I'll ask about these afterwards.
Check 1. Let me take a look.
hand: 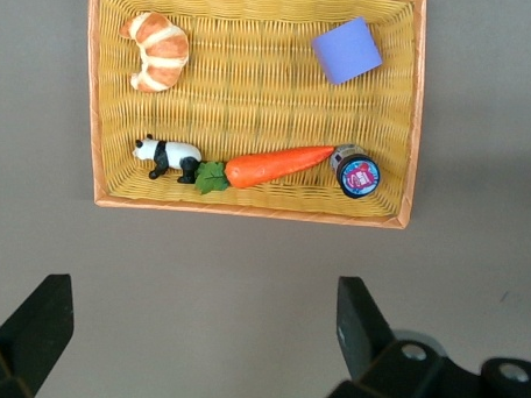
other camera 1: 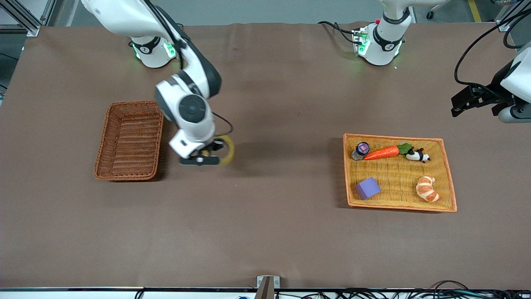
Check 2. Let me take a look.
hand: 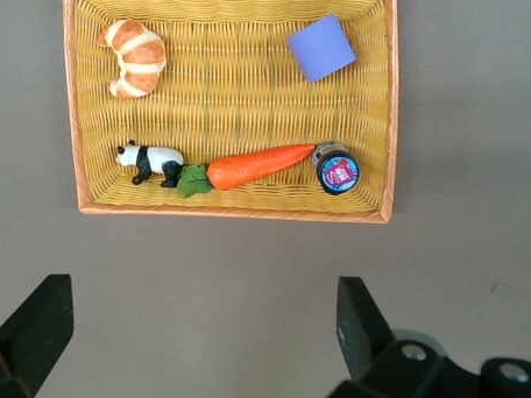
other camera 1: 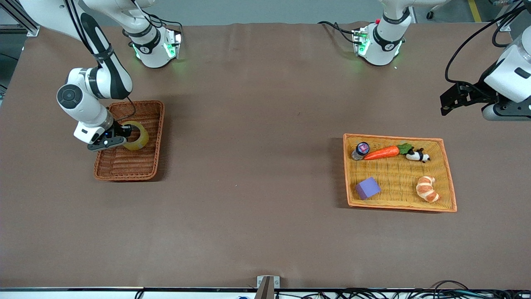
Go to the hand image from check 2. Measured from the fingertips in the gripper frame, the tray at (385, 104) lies 0.192m to the right, 0.064m up and 0.380m forward.
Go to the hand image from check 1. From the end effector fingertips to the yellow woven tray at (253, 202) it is 0.415m.
